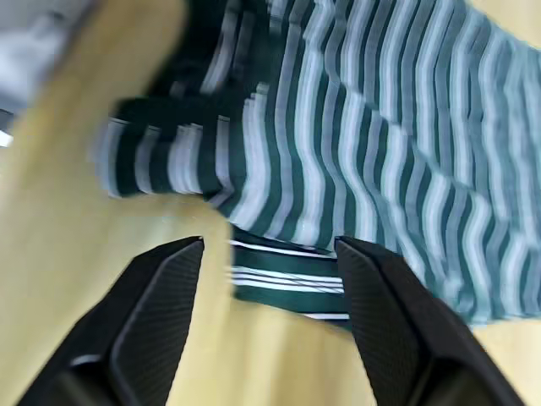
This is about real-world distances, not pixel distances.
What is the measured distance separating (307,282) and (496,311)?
0.516ft

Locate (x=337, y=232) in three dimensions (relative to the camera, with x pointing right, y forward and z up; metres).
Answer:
(0.045, 0.172, -0.008)

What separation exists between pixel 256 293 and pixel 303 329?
0.037 metres

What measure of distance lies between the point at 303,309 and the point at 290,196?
0.235 ft

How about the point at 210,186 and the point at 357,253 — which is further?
the point at 210,186

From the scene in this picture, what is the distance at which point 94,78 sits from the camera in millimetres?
155

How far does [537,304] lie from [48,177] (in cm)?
35.8

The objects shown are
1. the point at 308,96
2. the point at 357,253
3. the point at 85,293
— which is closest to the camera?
the point at 357,253

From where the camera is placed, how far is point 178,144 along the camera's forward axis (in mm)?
149

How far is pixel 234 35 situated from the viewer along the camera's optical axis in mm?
174

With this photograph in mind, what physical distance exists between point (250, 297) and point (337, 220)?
77 mm

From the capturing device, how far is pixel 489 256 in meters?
0.205

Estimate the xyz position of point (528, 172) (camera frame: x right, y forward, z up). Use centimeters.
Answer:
(24.4, 24.0, 4.5)

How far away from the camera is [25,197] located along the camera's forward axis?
0.134 metres

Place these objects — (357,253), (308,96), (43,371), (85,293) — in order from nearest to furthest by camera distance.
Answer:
(43,371) → (357,253) → (85,293) → (308,96)

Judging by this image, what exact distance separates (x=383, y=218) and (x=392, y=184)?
30 mm

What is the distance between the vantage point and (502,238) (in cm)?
21.1

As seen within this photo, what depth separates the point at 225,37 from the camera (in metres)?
0.173

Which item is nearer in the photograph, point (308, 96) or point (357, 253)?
point (357, 253)

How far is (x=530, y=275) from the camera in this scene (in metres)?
0.211

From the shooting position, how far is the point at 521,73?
271 millimetres

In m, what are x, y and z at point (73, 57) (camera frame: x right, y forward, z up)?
(-0.120, 0.155, 0.099)

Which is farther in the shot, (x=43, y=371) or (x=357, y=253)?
(x=357, y=253)
